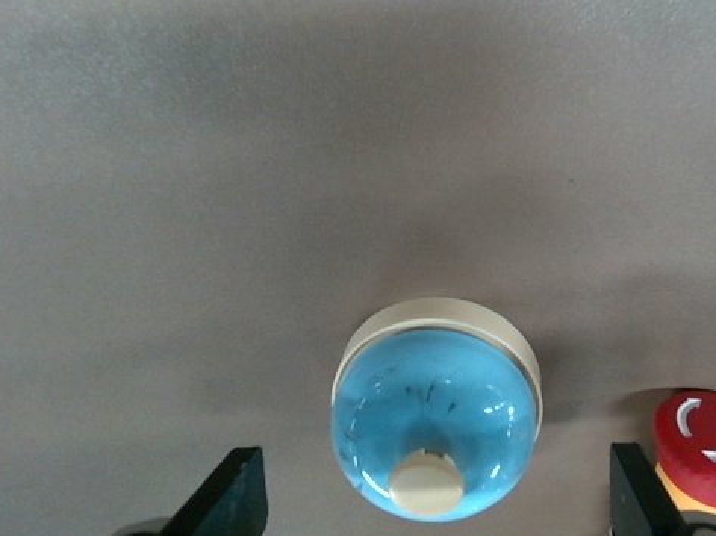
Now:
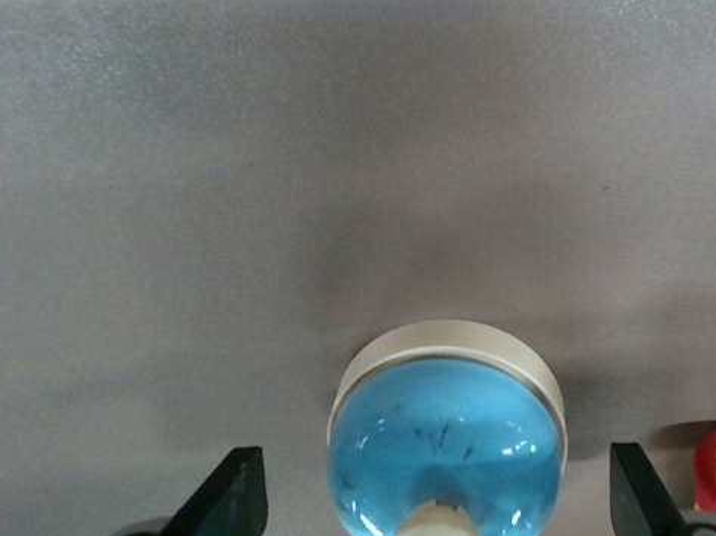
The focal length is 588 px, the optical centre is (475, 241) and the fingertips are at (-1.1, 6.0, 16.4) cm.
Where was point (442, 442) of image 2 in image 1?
[429, 397]
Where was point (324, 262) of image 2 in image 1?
[328, 247]
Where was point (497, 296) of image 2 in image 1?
[479, 276]
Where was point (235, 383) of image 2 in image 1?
[250, 355]
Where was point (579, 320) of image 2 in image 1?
[551, 296]
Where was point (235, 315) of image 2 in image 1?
[250, 295]
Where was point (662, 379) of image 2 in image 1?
[626, 349]
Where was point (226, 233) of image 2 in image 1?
[243, 223]
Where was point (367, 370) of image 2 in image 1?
[366, 340]
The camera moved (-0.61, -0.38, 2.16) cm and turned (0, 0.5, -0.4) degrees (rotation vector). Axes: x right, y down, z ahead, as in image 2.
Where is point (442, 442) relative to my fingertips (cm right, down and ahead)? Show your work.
Match in image 1: (429, 397)
Lens distortion: small
With the camera's turn undone = (429, 397) rotated by (0, -0.5, 0.4) degrees = (423, 397)
Shift in y = 397 − 442 = -45 px
Pixels from centre = 397 − 241 = 156 px
Depth = (focal length × move down − pixels from centre × move ahead) ÷ shift = (588 × (-0.38) − 156 × 2.16) ÷ (-45) = (-223.44 − 336.96) ÷ (-45) = -560.4 ÷ (-45) = 12.5 cm
Right of the camera = (x − centre x) × depth ÷ focal length = (442 − 475) × 12.5 ÷ 588 = -0.7 cm
Down from the camera = (y − centre y) × depth ÷ focal length = (442 − 241) × 12.5 ÷ 588 = 4.3 cm
From the fingertips = (right, down, depth) − fingertips = (-0.7, 4.3, 12.5) − (-1.1, 6.0, 16.4) = (0.4, -1.7, -3.9) cm
Would the fingertips close on that exact spot? no
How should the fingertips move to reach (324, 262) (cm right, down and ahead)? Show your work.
Match in image 1: (328, 247)
Lens distortion: small
With the camera's turn undone = (328, 247) rotated by (0, -0.5, 0.4) degrees = (322, 246)
Shift in y = 246 − 262 = -16 px
Pixels from centre = 246 − 241 = 5 px
Depth = (focal length × move down − pixels from centre × move ahead) ÷ shift = (588 × (-0.38) − 5 × 2.16) ÷ (-16) = (-223.44 − 10.8) ÷ (-16) = -234.24 ÷ (-16) = 14.6 cm
Right of the camera = (x − centre x) × depth ÷ focal length = (324 − 475) × 14.6 ÷ 588 = -3.7 cm
Down from the camera = (y − centre y) × depth ÷ focal length = (262 − 241) × 14.6 ÷ 588 = 0.5 cm
From the fingertips = (right, down, depth) − fingertips = (-3.7, 0.5, 14.6) − (-1.1, 6.0, 16.4) = (-2.6, -5.5, -1.8) cm
Would the fingertips close on that exact spot? no
